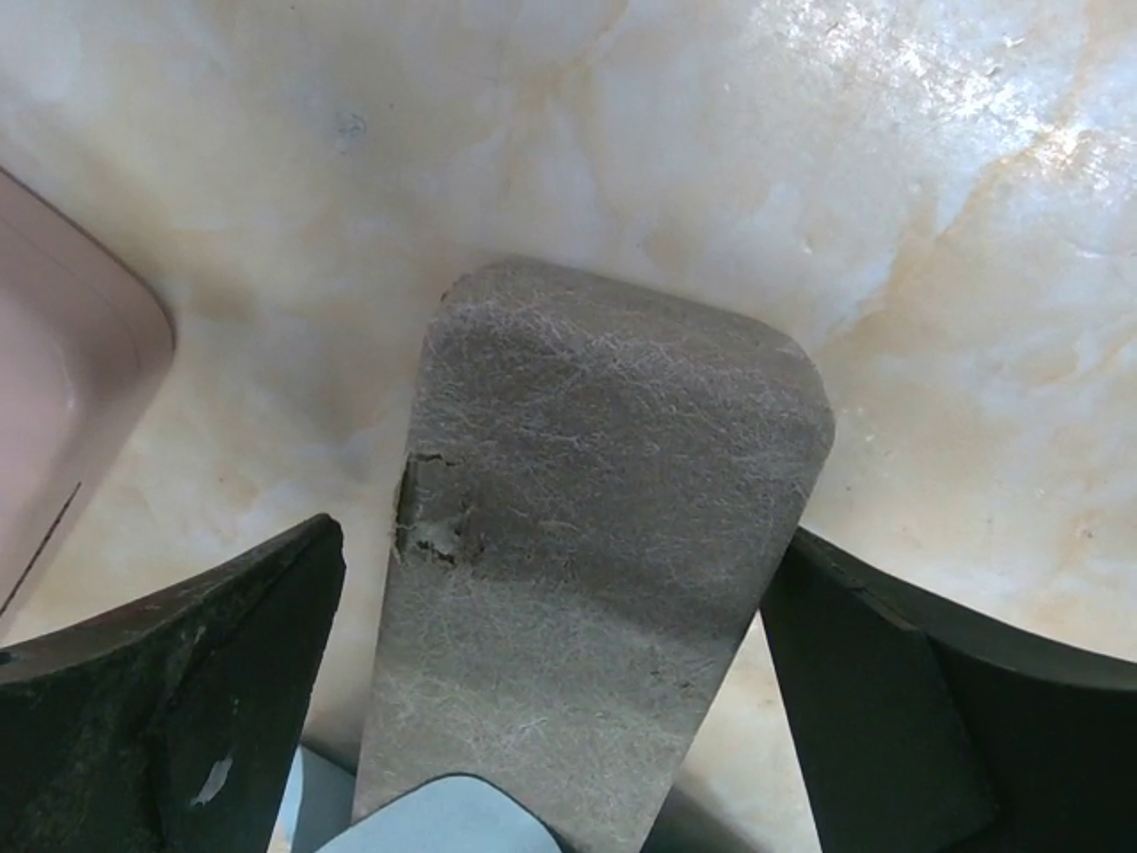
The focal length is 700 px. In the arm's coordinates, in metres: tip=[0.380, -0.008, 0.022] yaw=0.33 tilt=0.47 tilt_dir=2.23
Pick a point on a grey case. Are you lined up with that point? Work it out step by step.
Grey case: pixel (588, 534)
Spot straight below the gripper: (551, 526)
Gap right in the image ≈ 0.012 m
Gap up in the image ≈ 0.016 m
Image right, in the arm's axes = (cos(yaw), sin(yaw)) = (cos(0.33), sin(0.33)) = (0.946, 0.324)
Image up, in the arm's axes = (-sin(yaw), cos(yaw)) = (-0.324, 0.946)
Move = gap right × image right + gap up × image up = 0.012 × (0.946, 0.324) + 0.016 × (-0.324, 0.946) = (0.006, 0.019) m
Goal = tip + move = (0.380, -0.008) + (0.006, 0.019) = (0.386, 0.011) m
Length of the move = √(0.006² + 0.019²) = 0.01992 m
Lined up (within 0.02 m)? 0.01992 < 0.02, so yes
